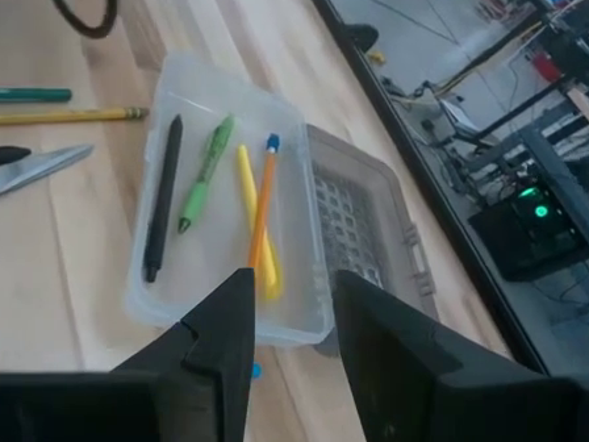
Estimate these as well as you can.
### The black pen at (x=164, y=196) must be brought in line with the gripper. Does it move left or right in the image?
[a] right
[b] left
a

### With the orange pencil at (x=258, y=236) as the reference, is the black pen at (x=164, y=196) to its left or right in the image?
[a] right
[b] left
b

